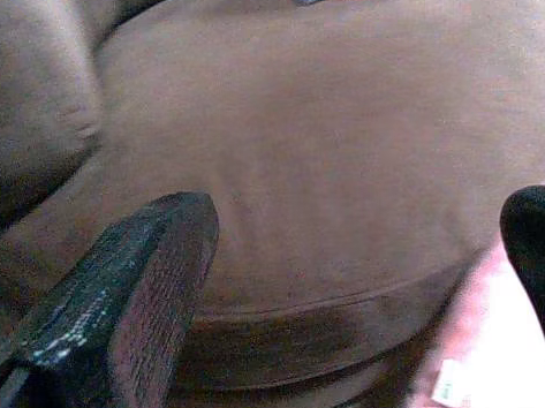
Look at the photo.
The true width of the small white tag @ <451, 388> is 21 mm.
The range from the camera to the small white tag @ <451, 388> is 357 mm.
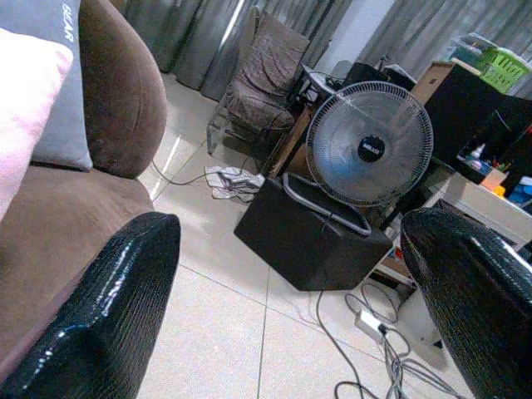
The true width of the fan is 466 mm.
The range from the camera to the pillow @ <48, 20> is 587 mm.
